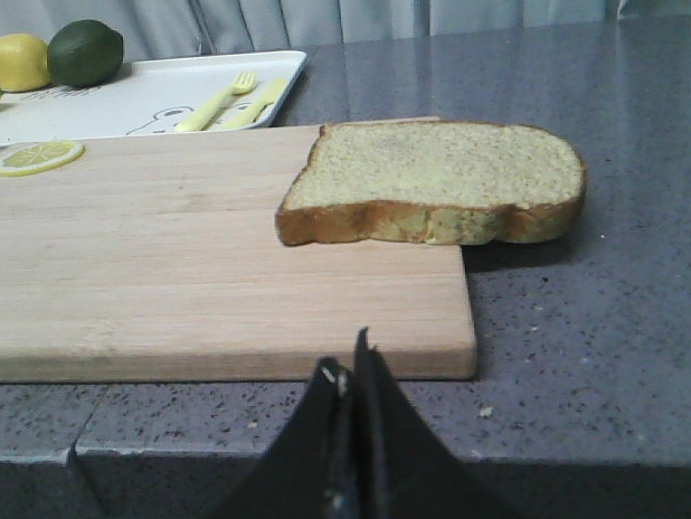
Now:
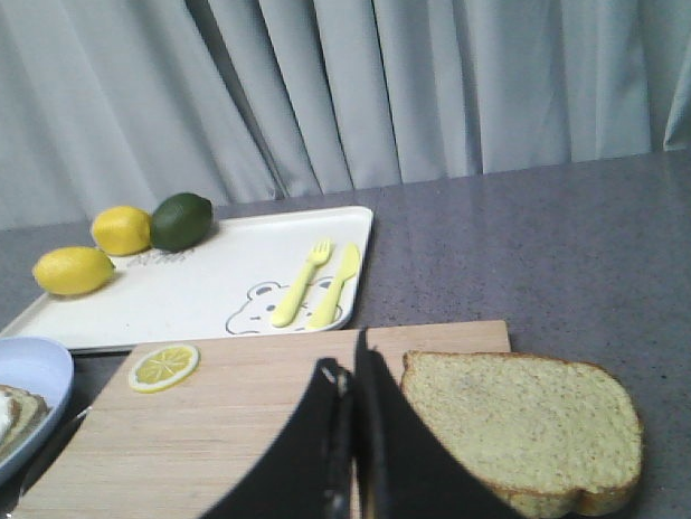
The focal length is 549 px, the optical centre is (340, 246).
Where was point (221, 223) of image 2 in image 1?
[134, 64]
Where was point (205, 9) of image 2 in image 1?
out of view
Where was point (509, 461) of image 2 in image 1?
[429, 190]
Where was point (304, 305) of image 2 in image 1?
[218, 122]
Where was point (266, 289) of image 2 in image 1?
[176, 111]
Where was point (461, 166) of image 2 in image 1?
[407, 29]
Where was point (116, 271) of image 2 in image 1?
[6, 101]
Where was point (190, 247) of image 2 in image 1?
[96, 85]
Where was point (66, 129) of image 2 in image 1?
out of view
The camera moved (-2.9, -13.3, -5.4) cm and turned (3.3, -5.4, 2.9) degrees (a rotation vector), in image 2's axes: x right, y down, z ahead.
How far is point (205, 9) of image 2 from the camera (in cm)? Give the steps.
Match in image 1: out of view, so can't triangulate
Depth ~ 71.2 cm
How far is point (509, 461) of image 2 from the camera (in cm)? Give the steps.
Match in image 1: (429, 190)
Lens distortion: small
Corrected for the turn = (429, 190) rotated by (-3.3, 5.4, -2.9) degrees = (480, 215)
Shift in y = 215 - 461 = -246 px
Pixels from centre = 215 - 246 = -31 px
Depth = (focal length * move down - pixels from centre * move ahead) / shift = (549 * (-13.3) - (-31) * (-5.4)) / (-246) = (-7301.7 - 167.4) / (-246) = -7469.1 / (-246) = 30.4 cm
